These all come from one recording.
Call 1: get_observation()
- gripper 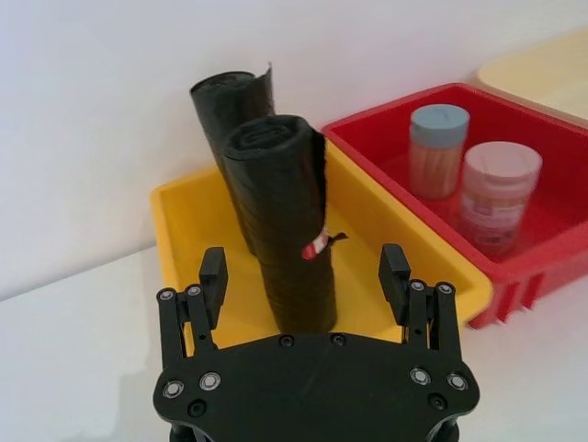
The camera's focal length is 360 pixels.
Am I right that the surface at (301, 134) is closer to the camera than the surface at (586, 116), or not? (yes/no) Yes.
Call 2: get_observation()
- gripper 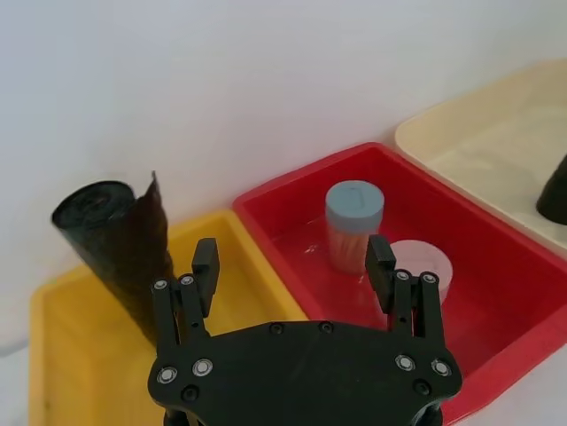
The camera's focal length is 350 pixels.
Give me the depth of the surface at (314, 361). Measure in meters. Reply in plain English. 0.103 metres, roughly.
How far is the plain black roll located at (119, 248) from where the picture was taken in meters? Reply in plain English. The camera is 0.201 metres from the plain black roll located at (119, 248).
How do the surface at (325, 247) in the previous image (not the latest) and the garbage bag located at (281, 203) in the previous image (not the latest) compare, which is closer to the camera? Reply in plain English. It's the garbage bag located at (281, 203) in the previous image (not the latest).
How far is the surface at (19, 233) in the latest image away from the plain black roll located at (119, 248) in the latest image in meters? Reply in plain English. I'd say 0.118 metres.
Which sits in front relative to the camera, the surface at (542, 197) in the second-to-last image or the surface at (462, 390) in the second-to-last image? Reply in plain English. the surface at (462, 390) in the second-to-last image
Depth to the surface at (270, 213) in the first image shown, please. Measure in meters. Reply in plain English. That's 0.198 metres.
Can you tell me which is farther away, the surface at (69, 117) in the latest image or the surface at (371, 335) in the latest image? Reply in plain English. The surface at (69, 117) in the latest image is more distant.
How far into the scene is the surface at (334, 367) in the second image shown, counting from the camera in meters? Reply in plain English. Roughly 0.101 metres from the viewpoint.
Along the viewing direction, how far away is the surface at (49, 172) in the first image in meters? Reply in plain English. Its depth is about 0.310 metres.
